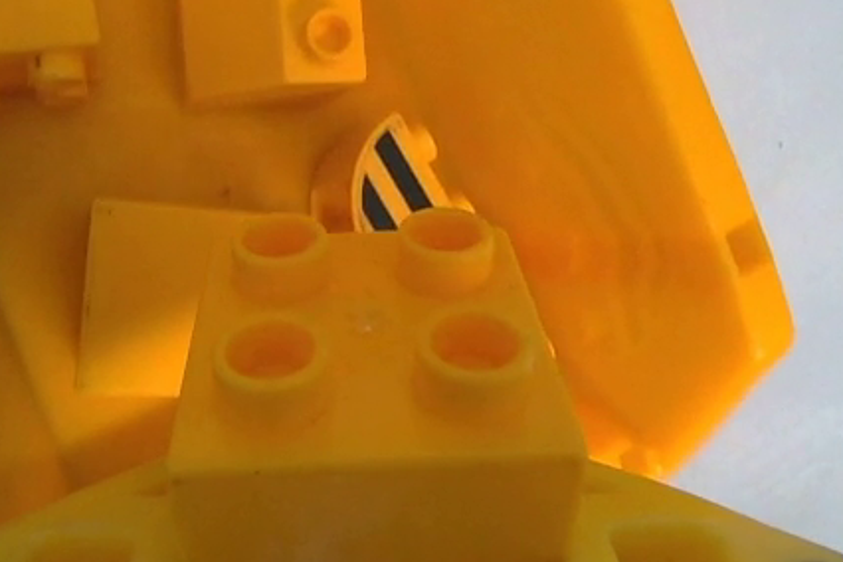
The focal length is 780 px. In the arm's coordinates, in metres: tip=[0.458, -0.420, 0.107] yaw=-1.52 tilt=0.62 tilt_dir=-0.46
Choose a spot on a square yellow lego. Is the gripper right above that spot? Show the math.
Square yellow lego: pixel (373, 402)
Going straight down, the gripper lands at: (376, 490)
Error right in the picture ≈ -0.009 m
Error up in the picture ≈ 0.015 m
Picture right, in the arm's axes = (cos(yaw), sin(yaw)) = (cos(-1.52), sin(-1.52)) = (0.051, -0.999)
Picture up, in the arm's axes = (-sin(yaw), cos(yaw)) = (0.999, 0.051)
Move = error right · picture right + error up · picture up = -0.009 · (0.051, -0.999) + 0.015 · (0.999, 0.051) = (0.015, 0.010) m
Target = tip + move = (0.458, -0.420) + (0.015, 0.010) = (0.473, -0.410) m
Length of the move = √(0.015² + 0.010²) = 0.018 m
Lined up (within 0.02 m)? 0.018 < 0.02, so yes
